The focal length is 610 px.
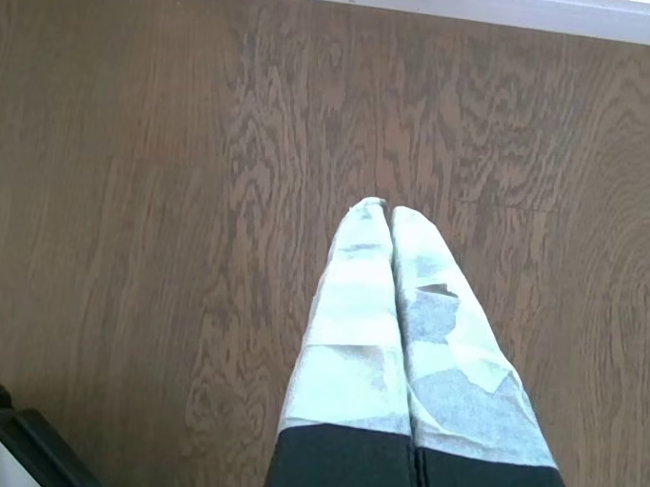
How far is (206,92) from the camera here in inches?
28.24

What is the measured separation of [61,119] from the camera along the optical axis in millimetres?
705

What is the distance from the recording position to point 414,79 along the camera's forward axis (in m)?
0.728

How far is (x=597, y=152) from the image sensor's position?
0.720m

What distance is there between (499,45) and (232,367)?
49.4cm

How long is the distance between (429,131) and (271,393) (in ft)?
1.150

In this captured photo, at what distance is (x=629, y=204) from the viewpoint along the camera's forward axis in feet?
2.332

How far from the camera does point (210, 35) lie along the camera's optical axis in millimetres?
730

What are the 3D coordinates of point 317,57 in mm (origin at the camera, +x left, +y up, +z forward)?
(8, 221, 729)

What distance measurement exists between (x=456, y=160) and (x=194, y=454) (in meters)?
0.441

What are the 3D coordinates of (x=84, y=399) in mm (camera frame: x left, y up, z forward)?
(259, -168, 652)

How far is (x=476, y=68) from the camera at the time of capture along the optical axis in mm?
732

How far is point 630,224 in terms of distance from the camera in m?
0.707

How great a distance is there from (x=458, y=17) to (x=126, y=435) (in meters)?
0.616

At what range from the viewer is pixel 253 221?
69.3 centimetres

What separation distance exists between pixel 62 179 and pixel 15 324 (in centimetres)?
16.9

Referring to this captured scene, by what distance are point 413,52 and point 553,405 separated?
0.440m

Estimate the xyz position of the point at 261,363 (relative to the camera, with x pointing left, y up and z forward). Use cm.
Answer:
(6.9, -13.2, 66.6)
